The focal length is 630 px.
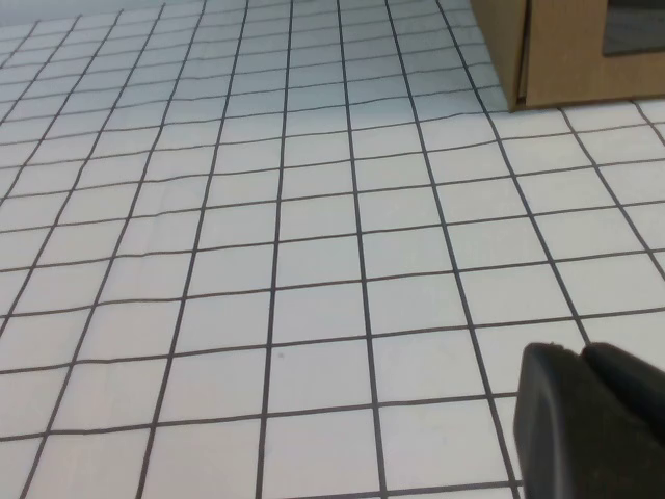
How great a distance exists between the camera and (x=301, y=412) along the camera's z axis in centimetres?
26.1

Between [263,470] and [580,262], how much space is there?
0.18 m

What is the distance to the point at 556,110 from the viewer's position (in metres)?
0.41

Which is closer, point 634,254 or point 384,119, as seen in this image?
point 634,254

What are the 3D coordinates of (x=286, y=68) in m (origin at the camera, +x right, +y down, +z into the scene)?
(-0.032, -0.153, 0.509)

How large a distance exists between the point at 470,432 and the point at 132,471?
133mm

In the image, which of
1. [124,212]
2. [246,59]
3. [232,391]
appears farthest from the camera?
[246,59]

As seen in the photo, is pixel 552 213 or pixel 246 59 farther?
pixel 246 59

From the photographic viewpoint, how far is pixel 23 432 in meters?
0.27

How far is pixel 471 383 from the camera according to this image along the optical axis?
26.3cm

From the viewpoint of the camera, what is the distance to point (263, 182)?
0.39 metres

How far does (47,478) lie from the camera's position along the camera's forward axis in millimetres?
251

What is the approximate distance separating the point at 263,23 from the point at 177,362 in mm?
396

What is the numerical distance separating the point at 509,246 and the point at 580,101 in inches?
5.69

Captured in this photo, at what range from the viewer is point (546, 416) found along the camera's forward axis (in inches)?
3.62

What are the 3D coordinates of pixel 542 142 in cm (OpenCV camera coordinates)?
(13.3, -7.1, 38.9)

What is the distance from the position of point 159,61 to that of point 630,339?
17.16 inches

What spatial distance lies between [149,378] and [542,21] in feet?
0.97

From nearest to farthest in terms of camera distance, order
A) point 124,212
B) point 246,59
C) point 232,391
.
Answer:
point 232,391, point 124,212, point 246,59

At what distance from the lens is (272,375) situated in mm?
277

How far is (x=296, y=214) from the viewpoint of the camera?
0.36 m

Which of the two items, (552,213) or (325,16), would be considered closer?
(552,213)

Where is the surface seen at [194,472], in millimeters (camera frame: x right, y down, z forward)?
(-51, 83, 246)
